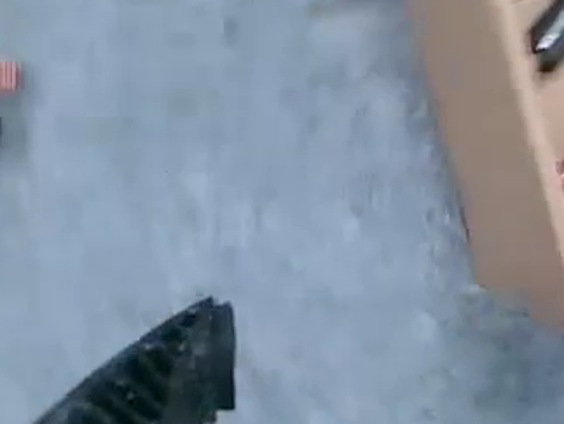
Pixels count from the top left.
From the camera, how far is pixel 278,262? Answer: 11.8in
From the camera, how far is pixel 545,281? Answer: 10.5in
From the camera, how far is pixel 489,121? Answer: 10.6in
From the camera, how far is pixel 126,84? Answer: 11.3in
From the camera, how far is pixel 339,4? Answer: 11.7in
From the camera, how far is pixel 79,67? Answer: 11.2in
